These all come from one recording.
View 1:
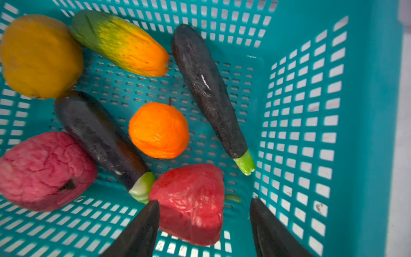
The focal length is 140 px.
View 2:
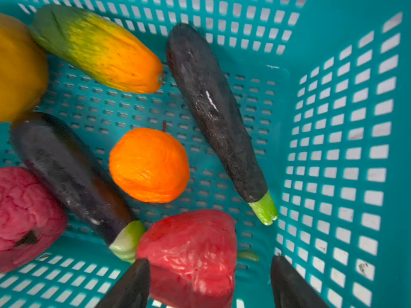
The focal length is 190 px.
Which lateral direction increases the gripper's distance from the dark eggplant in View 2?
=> right
